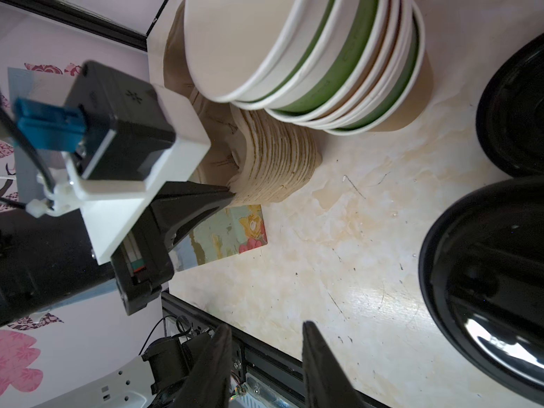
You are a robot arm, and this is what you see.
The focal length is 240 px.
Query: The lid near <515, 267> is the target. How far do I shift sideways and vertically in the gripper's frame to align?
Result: 3.9 inches right, then 0.9 inches up
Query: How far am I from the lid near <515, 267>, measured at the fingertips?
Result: approx. 4.0 inches
